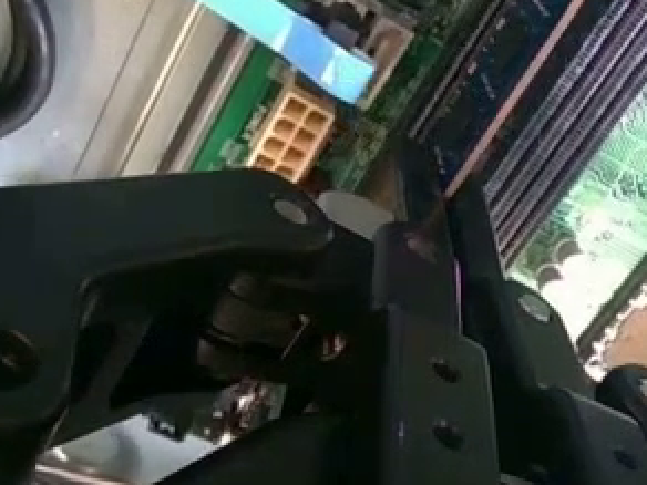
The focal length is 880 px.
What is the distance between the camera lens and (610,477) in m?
0.085

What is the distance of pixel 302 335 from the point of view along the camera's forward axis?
112mm

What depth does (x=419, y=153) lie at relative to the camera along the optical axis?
0.509ft

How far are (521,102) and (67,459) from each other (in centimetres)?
15.0

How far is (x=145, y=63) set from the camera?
0.183m

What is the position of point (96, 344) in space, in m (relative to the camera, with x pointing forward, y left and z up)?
(0.093, 0.023, -0.011)

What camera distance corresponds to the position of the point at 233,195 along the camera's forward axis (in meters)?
0.109

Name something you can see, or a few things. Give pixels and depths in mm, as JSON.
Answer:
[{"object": "ram", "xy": [535, 56], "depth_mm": 155}]

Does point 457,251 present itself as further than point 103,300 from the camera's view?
Yes

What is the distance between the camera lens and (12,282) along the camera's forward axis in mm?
79

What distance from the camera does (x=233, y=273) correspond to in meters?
0.103

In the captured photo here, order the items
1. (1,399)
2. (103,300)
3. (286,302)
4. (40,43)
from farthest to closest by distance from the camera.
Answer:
(40,43) > (286,302) > (103,300) > (1,399)

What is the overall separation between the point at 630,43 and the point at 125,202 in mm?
104

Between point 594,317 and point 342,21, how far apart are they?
91 mm

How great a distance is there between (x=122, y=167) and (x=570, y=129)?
0.311ft

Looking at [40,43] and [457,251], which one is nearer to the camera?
[457,251]

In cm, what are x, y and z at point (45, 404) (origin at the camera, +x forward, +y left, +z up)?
(7.0, 2.1, -1.3)

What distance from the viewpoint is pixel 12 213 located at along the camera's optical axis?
0.087 metres
